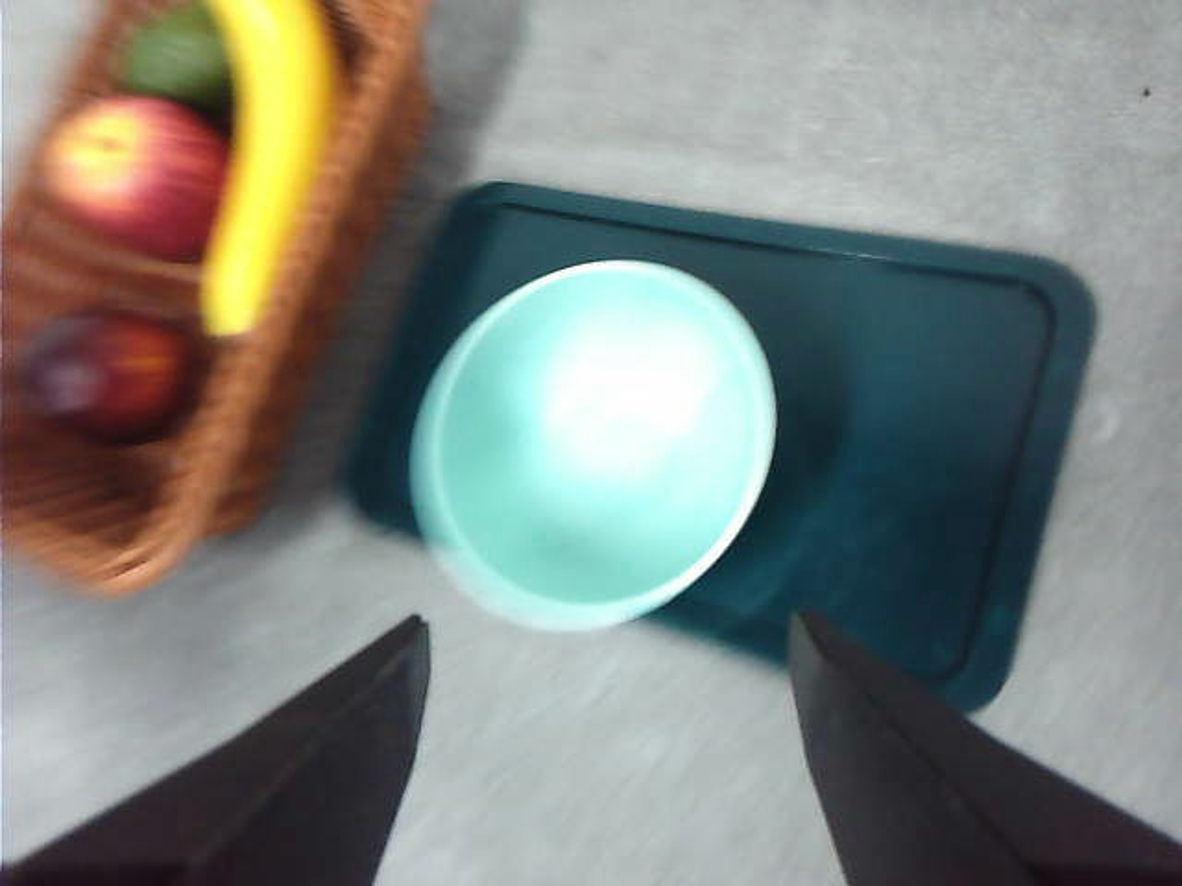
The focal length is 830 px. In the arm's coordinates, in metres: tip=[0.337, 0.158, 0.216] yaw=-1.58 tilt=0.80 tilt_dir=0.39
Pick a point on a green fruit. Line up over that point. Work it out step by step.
Green fruit: at (178, 56)
Spot straight below the gripper: (805, 701)
Error right in the picture: about -0.247 m
Error up in the picture: about 0.280 m
Picture right, in the arm's axes = (cos(yaw), sin(yaw)) = (cos(-1.58), sin(-1.58)) = (-0.009, -1.000)
Picture up, in the arm's axes = (-sin(yaw), cos(yaw)) = (1.000, -0.009)
Move = error right * picture right + error up * picture up = -0.247 * (-0.009, -1.000) + 0.280 * (1.000, -0.009) = (0.282, 0.244) m
New position = tip + move = (0.337, 0.158) + (0.282, 0.244) = (0.619, 0.402) m
Length of the move = sqrt(0.282^2 + 0.244^2) = 0.373 m
Lined up before moving (within 0.02 m)? 0.373 >= 0.02, so no
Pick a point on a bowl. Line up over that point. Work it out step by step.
Bowl: at (591, 443)
Spot straight below the gripper: (805, 701)
Error right in the picture: about -0.075 m
Error up in the picture: about 0.098 m
Picture right, in the arm's axes = (cos(yaw), sin(yaw)) = (cos(-1.58), sin(-1.58)) = (-0.009, -1.000)
Picture up, in the arm's axes = (-sin(yaw), cos(yaw)) = (1.000, -0.009)
Move = error right * picture right + error up * picture up = -0.075 * (-0.009, -1.000) + 0.098 * (1.000, -0.009) = (0.099, 0.074) m
New position = tip + move = (0.337, 0.158) + (0.099, 0.074) = (0.436, 0.232) m
Length of the move = sqrt(0.099^2 + 0.074^2) = 0.124 m
Lined up before moving (within 0.02 m)? 0.124 >= 0.02, so no
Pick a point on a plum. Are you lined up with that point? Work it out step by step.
Plum: at (102, 368)
Spot straight below the gripper: (805, 701)
Error right in the picture: about -0.264 m
Error up in the picture: about 0.131 m
Picture right, in the arm's axes = (cos(yaw), sin(yaw)) = (cos(-1.58), sin(-1.58)) = (-0.009, -1.000)
Picture up, in the arm's axes = (-sin(yaw), cos(yaw)) = (1.000, -0.009)
Move = error right * picture right + error up * picture up = -0.264 * (-0.009, -1.000) + 0.131 * (1.000, -0.009) = (0.133, 0.263) m
New position = tip + move = (0.337, 0.158) + (0.133, 0.263) = (0.470, 0.421) m
Length of the move = sqrt(0.133^2 + 0.263^2) = 0.295 m
Lined up (within 0.02 m)? 0.295 >= 0.02, so no
